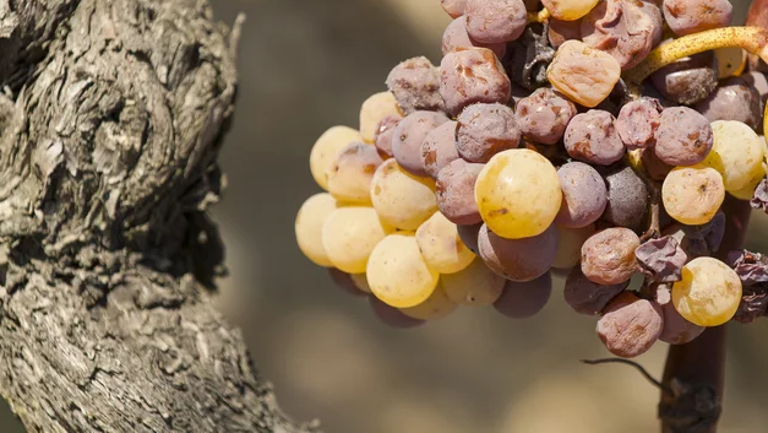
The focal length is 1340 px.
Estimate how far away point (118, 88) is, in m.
0.282
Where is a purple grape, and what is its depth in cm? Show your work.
Pixel: (518, 254)
Opposite edges: (478, 253), (555, 254)
Size in pixels = sqrt((555 - 478)**2 + (254 - 253)**2) = 77 px
Physical size ~ 1.4 cm
Distance from the camera = focal length * physical size / size in pixels = 1340 * 1.4 / 77 = 24.4 cm
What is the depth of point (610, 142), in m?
0.232
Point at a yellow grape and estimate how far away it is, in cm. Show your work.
Pixel: (518, 194)
Opposite edges: (517, 238), (519, 150)
Size in pixels = sqrt((519 - 517)**2 + (238 - 150)**2) = 88 px
Physical size ~ 1.5 cm
Distance from the camera = focal length * physical size / size in pixels = 1340 * 1.5 / 88 = 22.8 cm
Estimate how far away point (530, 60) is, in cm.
24.6
